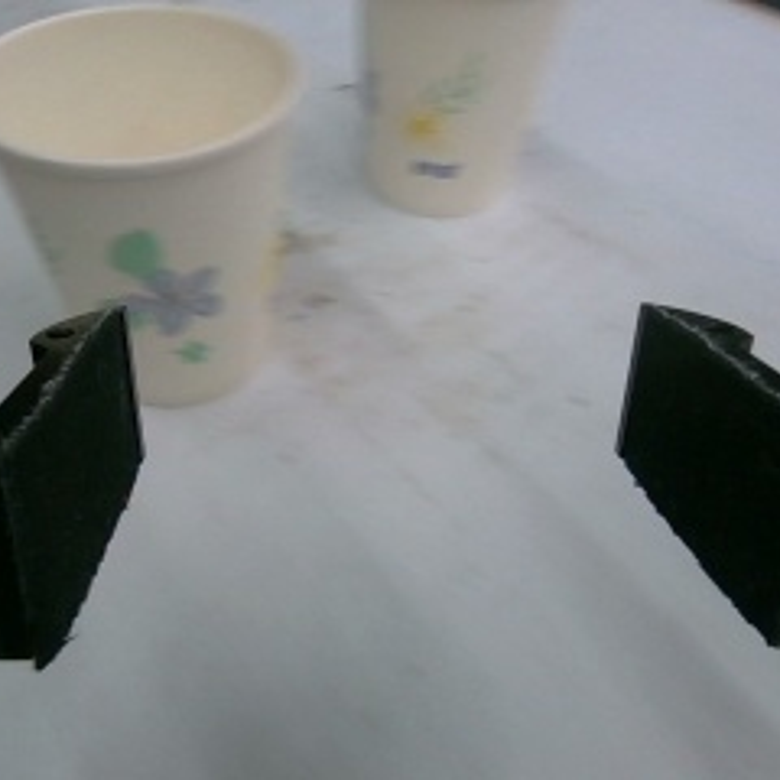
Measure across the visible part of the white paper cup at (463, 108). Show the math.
Actual size ≈ 5.4 cm
Opposite edges: (365, 108), (531, 108)
Size in the image = 531 - 365 = 166 px
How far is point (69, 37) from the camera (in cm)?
16.8
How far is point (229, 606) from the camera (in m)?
0.156
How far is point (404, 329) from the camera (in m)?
0.215
